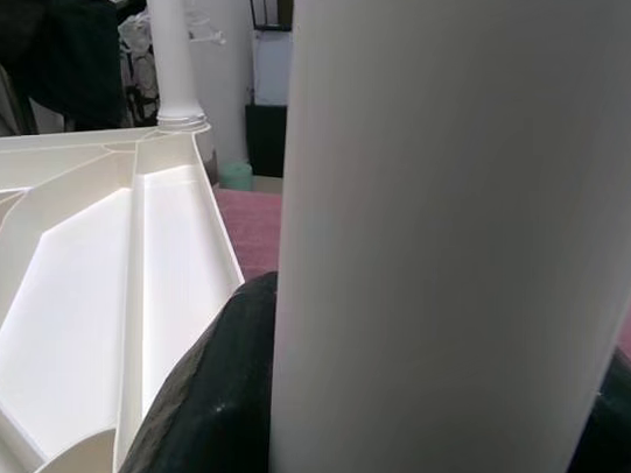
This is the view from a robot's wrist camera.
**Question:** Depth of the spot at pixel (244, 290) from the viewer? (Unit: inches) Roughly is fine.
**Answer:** 3 in

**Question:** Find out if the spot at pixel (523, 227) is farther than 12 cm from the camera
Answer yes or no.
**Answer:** no

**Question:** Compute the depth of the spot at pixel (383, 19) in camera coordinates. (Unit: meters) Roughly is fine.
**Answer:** 0.05 m

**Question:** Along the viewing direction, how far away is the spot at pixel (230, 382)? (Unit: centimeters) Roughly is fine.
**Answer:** 6 cm

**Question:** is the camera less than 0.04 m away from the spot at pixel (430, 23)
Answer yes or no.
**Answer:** no

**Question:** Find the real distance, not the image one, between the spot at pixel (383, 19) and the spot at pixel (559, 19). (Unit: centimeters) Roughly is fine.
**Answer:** 2 cm

